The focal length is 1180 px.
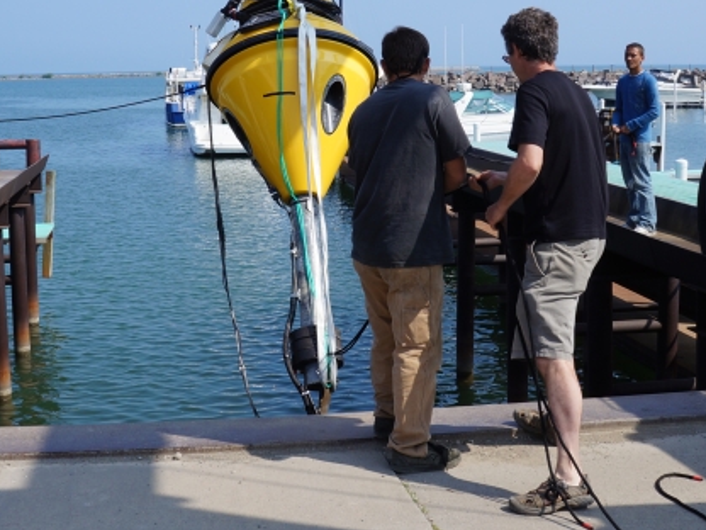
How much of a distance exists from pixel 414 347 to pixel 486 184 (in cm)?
77

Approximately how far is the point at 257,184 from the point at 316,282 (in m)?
31.8

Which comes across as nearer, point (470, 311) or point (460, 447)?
point (460, 447)

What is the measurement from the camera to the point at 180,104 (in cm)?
6814

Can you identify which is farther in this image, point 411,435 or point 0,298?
point 0,298

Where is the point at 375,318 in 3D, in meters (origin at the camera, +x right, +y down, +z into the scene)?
(0.10, 0.23, 5.12)

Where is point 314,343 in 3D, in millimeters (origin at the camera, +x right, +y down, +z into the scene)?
(-256, 521, 7836)

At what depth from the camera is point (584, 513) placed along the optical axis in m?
4.41

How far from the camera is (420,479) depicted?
4.80m

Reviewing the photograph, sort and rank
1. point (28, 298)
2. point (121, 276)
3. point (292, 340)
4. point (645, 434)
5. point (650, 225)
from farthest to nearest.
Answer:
point (121, 276)
point (28, 298)
point (650, 225)
point (292, 340)
point (645, 434)

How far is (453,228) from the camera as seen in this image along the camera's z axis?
18896 millimetres

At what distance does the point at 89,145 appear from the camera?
6533cm

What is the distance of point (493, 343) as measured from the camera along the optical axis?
50.1 feet

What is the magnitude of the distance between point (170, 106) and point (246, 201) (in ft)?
127

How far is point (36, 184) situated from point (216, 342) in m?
5.40

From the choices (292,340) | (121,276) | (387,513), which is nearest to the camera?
(387,513)

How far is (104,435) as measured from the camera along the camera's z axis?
5162mm

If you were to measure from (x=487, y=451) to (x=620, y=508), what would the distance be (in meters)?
0.83

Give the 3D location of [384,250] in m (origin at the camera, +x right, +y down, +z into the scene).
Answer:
(0.13, -0.06, 4.83)

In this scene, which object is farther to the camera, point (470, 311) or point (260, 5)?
point (470, 311)

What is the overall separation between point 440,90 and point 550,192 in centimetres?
63

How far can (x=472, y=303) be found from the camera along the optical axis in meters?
11.9

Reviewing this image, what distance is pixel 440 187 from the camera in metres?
4.94
